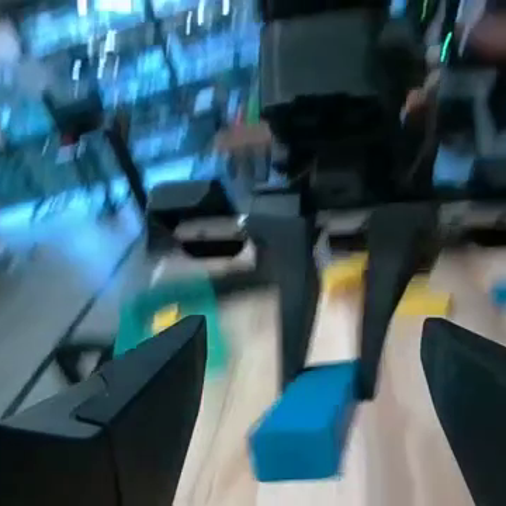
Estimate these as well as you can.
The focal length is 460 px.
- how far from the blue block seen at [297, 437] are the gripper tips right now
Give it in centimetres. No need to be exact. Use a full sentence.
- The distance from the fingertips to the blue block seen at [297, 437] is 3 centimetres.
